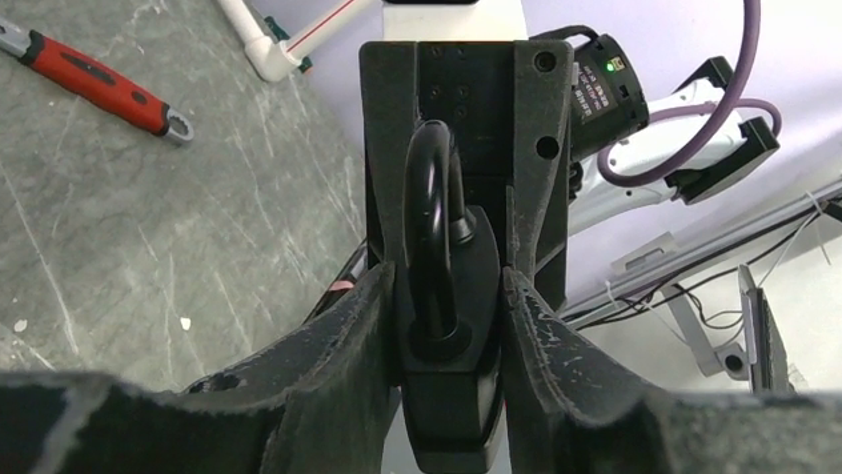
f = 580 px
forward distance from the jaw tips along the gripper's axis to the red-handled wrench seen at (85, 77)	0.260m.
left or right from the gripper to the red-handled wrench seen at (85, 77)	Left.
